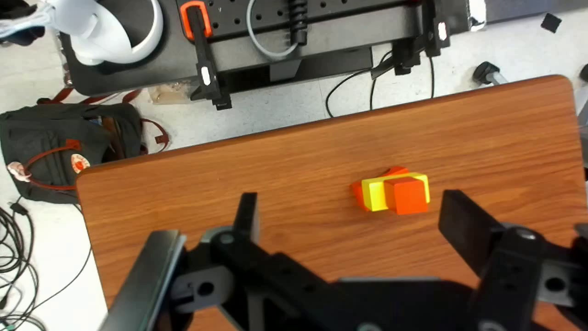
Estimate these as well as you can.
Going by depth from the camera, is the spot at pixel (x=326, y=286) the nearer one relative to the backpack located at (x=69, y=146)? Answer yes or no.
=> yes
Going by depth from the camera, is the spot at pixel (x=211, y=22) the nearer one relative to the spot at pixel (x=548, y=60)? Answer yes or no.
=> yes
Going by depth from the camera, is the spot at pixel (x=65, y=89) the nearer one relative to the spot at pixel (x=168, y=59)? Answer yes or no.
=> no
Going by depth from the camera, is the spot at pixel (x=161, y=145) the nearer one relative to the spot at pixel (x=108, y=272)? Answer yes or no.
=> no
